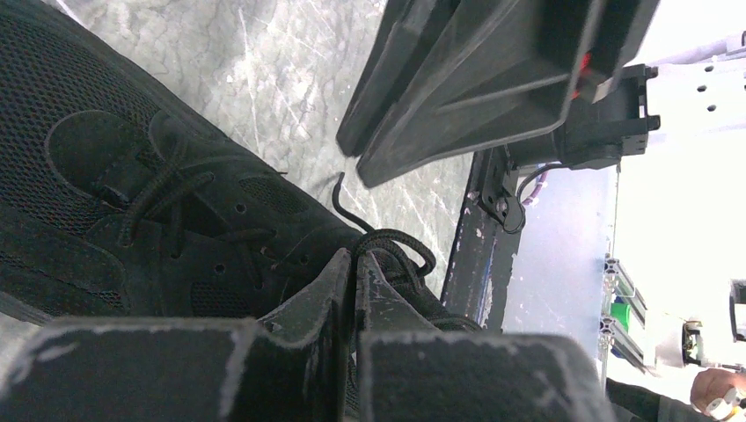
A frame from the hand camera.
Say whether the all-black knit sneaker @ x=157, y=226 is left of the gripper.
Yes
